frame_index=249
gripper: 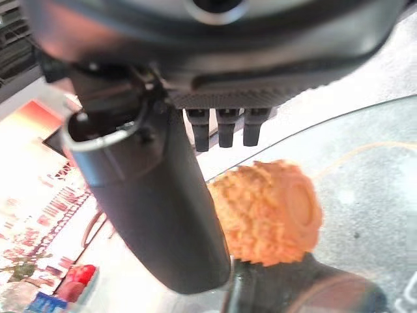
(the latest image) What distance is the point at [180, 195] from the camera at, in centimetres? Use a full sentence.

The distance from the camera to the point at [180, 195] comes out to 6.8 cm.

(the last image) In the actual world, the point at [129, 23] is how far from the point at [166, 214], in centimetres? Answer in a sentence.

The vector from the point at [129, 23] to the point at [166, 214] has a length of 5.4 cm.

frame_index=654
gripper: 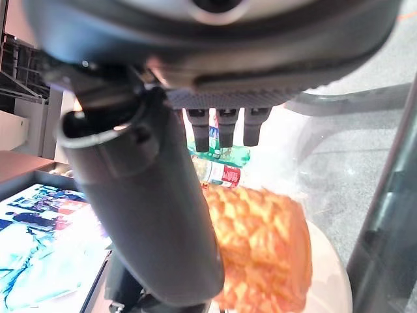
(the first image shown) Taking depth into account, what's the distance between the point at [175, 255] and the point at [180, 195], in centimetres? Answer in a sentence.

Measured point to point, the point at [175, 255] and the point at [180, 195] are 2.7 cm apart.

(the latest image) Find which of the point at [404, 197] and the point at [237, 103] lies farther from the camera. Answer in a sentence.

Between the point at [404, 197] and the point at [237, 103], the more distant from the lens is the point at [404, 197].

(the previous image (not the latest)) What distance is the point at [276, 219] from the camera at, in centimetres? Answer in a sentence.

The point at [276, 219] lies at roughly 14.1 cm from the camera.

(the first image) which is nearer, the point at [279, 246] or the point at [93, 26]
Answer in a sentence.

Comparing the point at [279, 246] with the point at [93, 26], the nearer to the camera is the point at [93, 26].

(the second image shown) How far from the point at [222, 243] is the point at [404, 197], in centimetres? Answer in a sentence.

Going straight from the point at [404, 197] to the point at [222, 243] covers 22.6 cm.

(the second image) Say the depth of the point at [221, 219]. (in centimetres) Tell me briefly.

The point at [221, 219] is at a depth of 11.9 cm.

